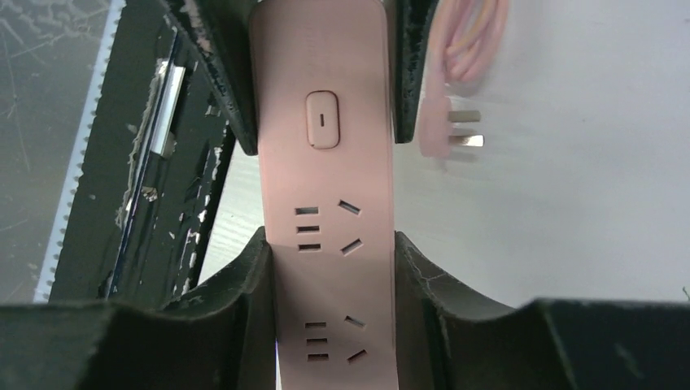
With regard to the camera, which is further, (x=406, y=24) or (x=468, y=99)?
(x=468, y=99)

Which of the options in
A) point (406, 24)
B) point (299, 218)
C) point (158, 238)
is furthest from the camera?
point (158, 238)

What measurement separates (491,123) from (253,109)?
0.582 ft

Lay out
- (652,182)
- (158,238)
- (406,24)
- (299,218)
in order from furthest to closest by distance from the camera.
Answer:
(158,238) → (652,182) → (299,218) → (406,24)

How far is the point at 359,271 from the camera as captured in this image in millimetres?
120

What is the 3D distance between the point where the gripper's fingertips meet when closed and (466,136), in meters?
0.132

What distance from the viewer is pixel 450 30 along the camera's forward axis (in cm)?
23.9

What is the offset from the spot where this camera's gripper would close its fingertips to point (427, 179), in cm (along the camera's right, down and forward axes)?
(5.8, -2.8, 8.7)

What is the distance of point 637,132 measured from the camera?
21.7 cm

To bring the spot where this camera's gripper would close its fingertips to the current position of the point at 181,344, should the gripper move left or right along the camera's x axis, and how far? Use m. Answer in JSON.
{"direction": "left", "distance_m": 0.021}

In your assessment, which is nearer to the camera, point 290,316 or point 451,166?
point 290,316

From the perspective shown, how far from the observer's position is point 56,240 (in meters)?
0.280

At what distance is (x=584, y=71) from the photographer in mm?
223

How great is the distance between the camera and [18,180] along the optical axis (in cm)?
28.8

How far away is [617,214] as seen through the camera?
0.711ft

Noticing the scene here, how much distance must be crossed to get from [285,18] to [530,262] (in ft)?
0.673

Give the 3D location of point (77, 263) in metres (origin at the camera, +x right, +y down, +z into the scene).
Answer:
(-0.209, 0.053, 0.275)

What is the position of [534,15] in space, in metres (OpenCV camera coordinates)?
(0.126, -0.119, 0.230)

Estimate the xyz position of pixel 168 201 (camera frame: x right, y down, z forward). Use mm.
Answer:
(-133, 4, 267)

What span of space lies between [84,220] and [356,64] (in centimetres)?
27.4

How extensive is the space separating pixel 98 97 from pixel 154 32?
0.229 ft

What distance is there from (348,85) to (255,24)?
33 mm

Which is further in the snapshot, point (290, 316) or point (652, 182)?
point (652, 182)

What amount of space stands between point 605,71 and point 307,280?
0.232m

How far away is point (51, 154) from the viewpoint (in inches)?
11.17

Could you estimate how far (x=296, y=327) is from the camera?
123 millimetres

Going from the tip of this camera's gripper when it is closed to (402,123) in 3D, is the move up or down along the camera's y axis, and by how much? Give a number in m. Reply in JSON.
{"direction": "up", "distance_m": 0.039}
